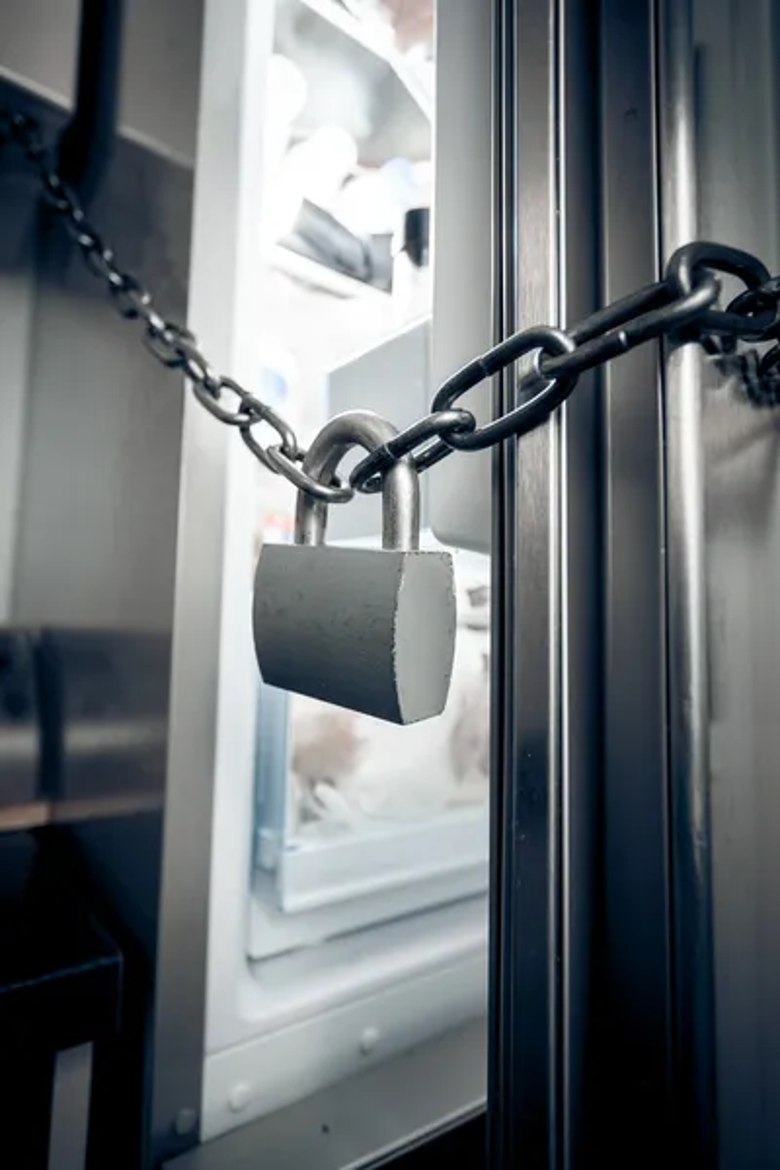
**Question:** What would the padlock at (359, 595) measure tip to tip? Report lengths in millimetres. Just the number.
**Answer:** 80

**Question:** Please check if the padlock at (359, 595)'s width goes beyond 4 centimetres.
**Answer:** Yes

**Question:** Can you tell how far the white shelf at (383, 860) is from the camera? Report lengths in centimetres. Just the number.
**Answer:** 53.2

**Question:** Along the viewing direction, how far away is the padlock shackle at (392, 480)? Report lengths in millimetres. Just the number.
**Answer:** 214

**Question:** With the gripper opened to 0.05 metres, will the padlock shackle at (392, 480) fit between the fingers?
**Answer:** Yes

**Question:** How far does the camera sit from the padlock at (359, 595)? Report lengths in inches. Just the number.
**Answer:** 8.1

